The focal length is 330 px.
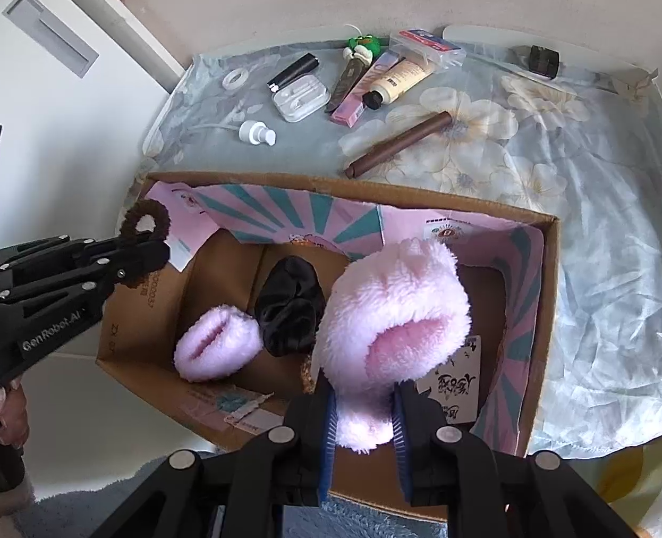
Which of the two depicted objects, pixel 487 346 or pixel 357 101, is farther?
pixel 357 101

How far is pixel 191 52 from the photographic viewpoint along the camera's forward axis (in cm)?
36.5

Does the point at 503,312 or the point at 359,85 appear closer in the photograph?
the point at 503,312

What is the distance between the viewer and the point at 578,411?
0.172 meters

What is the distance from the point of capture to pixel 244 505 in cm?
5.1

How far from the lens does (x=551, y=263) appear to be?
0.138m

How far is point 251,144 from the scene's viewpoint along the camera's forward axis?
0.322 m

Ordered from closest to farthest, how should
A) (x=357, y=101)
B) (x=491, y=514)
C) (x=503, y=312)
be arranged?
(x=491, y=514) < (x=503, y=312) < (x=357, y=101)

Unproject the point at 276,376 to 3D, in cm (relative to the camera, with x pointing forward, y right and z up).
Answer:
(25.6, -4.6, -8.7)

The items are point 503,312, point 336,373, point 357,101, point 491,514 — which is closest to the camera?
point 491,514

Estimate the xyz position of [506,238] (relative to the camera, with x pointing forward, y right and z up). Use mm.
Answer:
(173, 103, 19)

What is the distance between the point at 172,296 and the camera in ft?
0.966

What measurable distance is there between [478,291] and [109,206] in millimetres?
463

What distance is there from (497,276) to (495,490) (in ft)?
0.638

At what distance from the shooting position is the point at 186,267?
304 mm

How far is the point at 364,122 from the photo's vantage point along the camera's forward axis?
28.3cm

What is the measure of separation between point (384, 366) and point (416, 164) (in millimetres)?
201

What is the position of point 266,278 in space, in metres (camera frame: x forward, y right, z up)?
(0.267, -0.053, -0.008)

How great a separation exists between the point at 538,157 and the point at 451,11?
0.197 metres

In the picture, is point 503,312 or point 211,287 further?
point 211,287

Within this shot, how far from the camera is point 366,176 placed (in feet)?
0.867

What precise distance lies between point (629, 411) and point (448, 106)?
30.4cm

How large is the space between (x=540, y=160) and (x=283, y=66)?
0.312m
